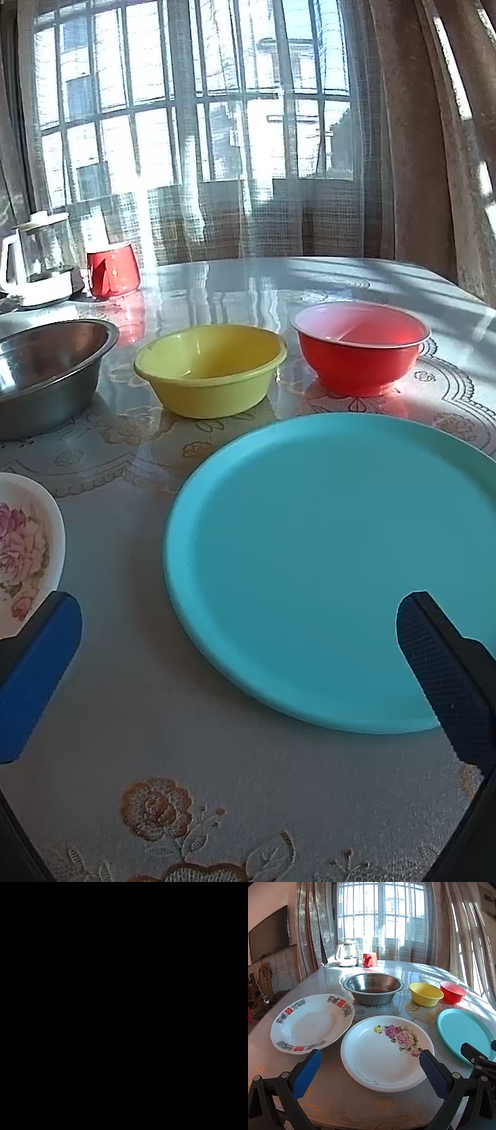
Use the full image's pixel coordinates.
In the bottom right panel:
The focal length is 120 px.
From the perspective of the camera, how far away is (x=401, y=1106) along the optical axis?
11.3 centimetres

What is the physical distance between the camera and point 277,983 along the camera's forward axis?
1.29 meters

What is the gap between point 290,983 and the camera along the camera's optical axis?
133.6cm

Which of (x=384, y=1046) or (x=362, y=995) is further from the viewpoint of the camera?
(x=362, y=995)

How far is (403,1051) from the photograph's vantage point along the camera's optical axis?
0.19 metres

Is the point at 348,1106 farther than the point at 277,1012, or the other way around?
the point at 277,1012

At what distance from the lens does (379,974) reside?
0.40 m

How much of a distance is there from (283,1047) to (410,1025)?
24.4 centimetres

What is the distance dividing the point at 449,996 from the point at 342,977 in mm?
465

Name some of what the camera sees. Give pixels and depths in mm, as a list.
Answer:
- steel bowl (373, 988): 394 mm
- red mug (369, 960): 653 mm
- white kettle (347, 955): 715 mm
- table (333, 1091): 132 mm

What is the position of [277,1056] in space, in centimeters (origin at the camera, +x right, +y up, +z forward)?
(-19.9, -10.0, 17.1)

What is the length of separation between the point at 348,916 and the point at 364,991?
43.06 inches

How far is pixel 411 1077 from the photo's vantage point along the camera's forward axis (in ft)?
0.47

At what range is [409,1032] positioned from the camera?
220 mm

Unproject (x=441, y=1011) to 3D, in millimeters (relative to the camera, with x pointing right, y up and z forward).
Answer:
(207, -13, 307)

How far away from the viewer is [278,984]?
1302 millimetres

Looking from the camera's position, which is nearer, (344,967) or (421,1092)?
(421,1092)

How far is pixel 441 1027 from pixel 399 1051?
128mm
